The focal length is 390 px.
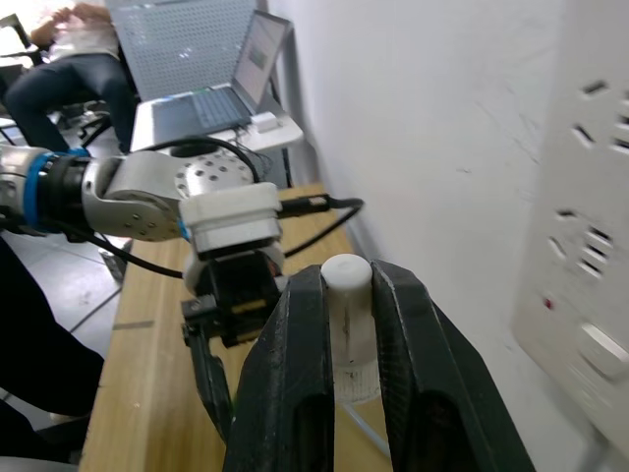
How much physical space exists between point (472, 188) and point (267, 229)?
0.440 ft

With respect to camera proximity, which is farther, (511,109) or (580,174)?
(511,109)

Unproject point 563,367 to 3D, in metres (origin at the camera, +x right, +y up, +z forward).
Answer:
(0.101, -0.054, 0.155)

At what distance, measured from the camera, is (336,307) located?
9.8 cm

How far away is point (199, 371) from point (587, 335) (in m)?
0.184

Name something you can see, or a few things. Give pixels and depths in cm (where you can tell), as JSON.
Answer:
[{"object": "seated person", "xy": [80, 44]}, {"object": "small white screw cap", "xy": [346, 286], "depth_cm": 9.6}, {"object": "laptop", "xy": [211, 93], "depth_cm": 119.8}]

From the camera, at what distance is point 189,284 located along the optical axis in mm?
250

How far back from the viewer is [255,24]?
1040 millimetres

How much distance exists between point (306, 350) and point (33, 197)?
29.4 cm

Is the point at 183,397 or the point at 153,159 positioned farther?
the point at 183,397

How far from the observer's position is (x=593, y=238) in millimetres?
126

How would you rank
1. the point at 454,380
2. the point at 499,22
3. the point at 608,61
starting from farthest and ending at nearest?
the point at 499,22
the point at 608,61
the point at 454,380

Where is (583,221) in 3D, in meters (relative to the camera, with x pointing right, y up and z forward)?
(0.090, 0.004, 0.128)

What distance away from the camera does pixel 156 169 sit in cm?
27.8

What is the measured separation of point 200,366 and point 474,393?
0.182 m

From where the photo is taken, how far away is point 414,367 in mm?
64

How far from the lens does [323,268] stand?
0.101 metres

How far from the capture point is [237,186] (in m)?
0.255
